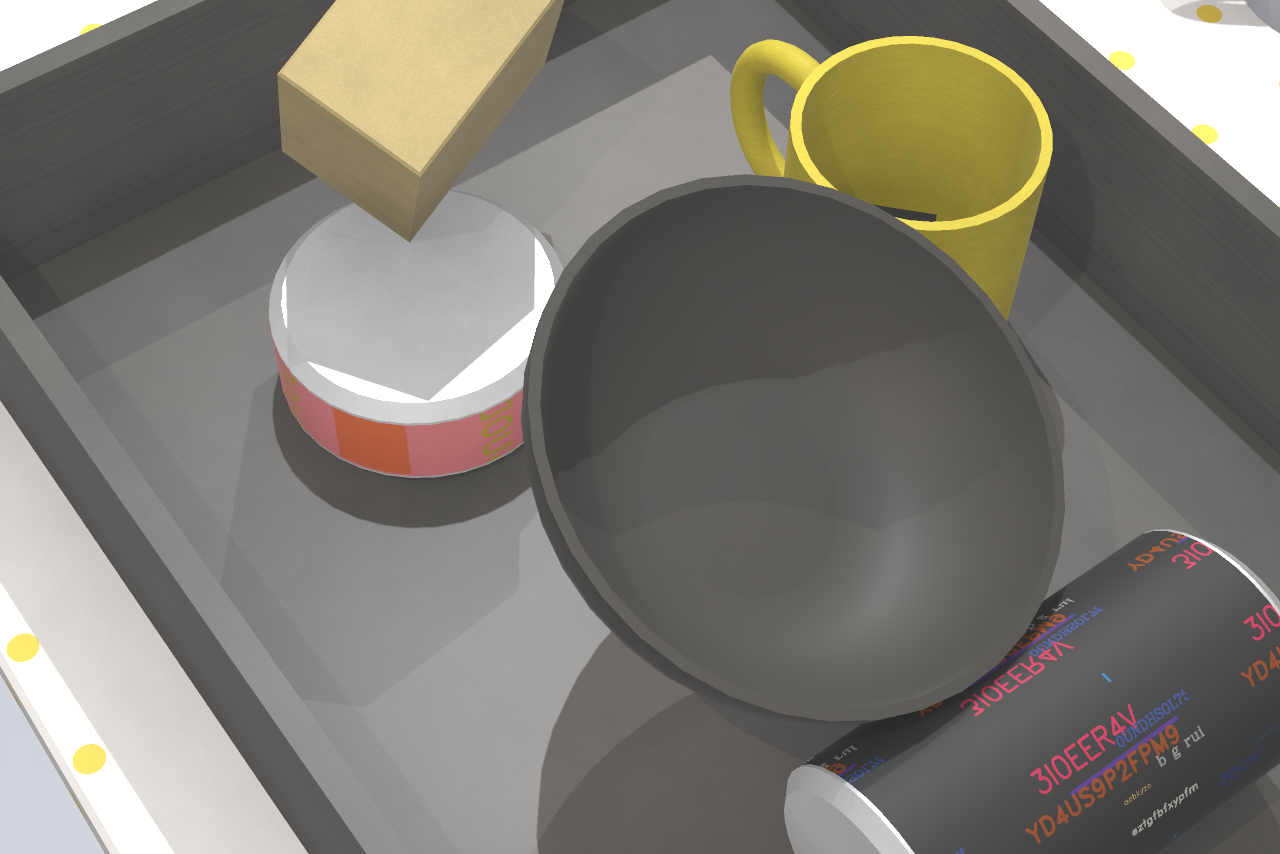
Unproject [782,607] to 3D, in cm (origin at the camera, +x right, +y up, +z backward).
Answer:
(3.6, -4.5, -53.0)

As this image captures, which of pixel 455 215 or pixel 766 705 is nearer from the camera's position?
pixel 766 705

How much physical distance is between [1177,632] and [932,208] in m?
0.182

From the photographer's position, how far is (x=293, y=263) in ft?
1.975

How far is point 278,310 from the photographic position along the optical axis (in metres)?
0.594

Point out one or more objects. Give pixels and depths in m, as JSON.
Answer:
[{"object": "bowl", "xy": [791, 452], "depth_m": 0.549}]

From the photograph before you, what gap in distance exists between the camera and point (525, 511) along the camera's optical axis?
0.597 m

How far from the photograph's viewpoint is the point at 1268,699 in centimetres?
50.6

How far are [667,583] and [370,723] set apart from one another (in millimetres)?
95

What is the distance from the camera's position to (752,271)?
21.57 inches

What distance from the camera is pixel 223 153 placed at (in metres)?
0.659

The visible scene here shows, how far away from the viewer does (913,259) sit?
0.542m

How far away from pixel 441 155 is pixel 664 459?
99 millimetres

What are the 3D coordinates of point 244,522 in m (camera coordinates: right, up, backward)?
(-0.111, -0.027, -0.593)

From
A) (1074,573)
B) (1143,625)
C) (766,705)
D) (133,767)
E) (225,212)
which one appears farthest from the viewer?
(225,212)

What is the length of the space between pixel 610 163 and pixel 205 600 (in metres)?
0.235

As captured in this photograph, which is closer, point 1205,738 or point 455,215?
point 1205,738

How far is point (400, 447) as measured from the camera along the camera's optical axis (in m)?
0.586
